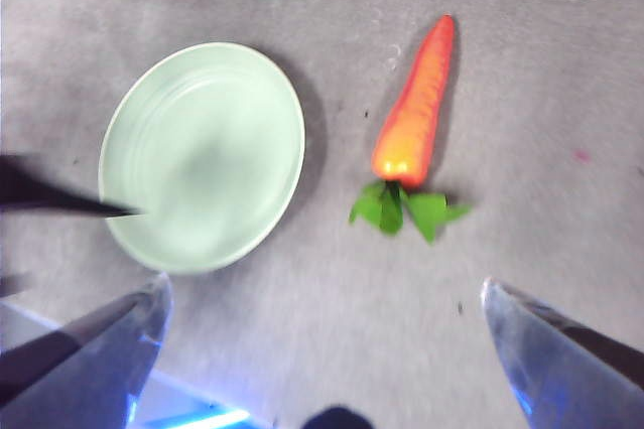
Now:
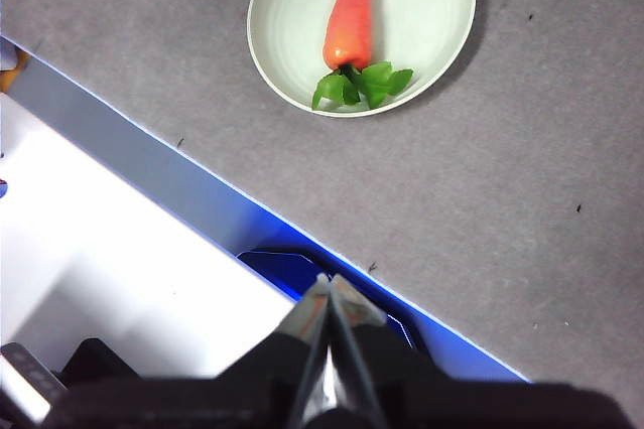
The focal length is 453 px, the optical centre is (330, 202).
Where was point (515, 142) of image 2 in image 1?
[382, 248]
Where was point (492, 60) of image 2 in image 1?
[341, 167]
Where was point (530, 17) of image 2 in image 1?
[366, 114]
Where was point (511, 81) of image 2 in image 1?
[363, 184]
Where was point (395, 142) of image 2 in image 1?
[270, 274]
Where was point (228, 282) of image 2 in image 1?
out of view
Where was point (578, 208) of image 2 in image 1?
[460, 307]
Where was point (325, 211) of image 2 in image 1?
[218, 366]
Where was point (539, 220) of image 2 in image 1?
[425, 328]
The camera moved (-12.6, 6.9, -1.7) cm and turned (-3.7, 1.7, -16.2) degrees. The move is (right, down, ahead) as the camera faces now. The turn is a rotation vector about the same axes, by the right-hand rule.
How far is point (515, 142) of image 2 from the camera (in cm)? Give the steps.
Same point in image 1: (382, 248)
Lens distortion: small
Corrected for the turn = (382, 248) rotated by (3.7, -1.7, 16.2) degrees = (358, 230)
Disparity in x = 358 - 515 = -157 px
Pixels from centre = 358 - 330 = 28 px
Depth = (focal length · move right - pixels from centre · move ahead) / disparity = (453 · (-12.6) - 28 · (-1.7)) / (-157) = (-5707.8 - (-47.6)) / (-157) = -5660.2 / (-157) = 36.1 cm
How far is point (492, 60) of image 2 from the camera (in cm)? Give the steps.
Same point in image 1: (341, 167)
Lens distortion: small
Corrected for the turn = (341, 167) rotated by (3.7, -1.7, 16.2) degrees = (341, 140)
Disparity in x = 341 - 492 = -151 px
Pixels from centre = 341 - 330 = 11 px
Depth = (focal length · move right - pixels from centre · move ahead) / disparity = (453 · (-12.6) - 11 · (-1.7)) / (-151) = (-5707.8 - (-18.7)) / (-151) = -5689.1 / (-151) = 37.7 cm
